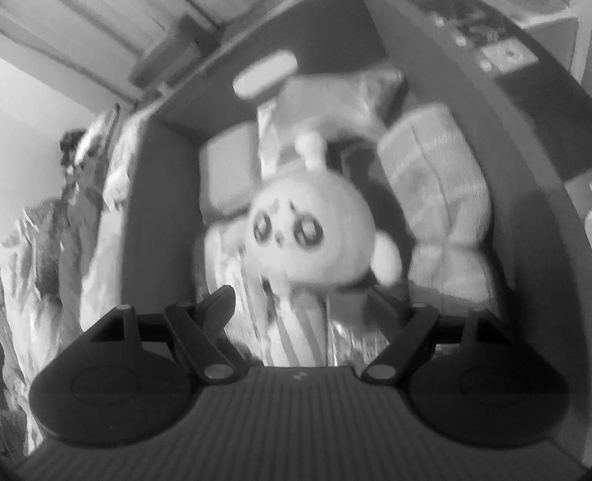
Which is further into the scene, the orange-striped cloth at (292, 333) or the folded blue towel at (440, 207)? the orange-striped cloth
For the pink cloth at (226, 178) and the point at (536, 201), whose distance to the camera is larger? the pink cloth at (226, 178)
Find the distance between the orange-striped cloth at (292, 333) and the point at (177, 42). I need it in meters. 1.796 m
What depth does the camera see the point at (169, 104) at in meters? 0.266 m
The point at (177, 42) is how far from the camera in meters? 1.262 m
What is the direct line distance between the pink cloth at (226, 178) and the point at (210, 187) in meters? 0.025 m
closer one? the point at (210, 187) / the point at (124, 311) the point at (124, 311)
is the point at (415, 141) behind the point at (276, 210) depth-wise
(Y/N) N
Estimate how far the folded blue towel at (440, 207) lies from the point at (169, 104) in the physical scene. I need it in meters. 0.293 m
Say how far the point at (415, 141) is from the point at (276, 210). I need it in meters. 0.093 m
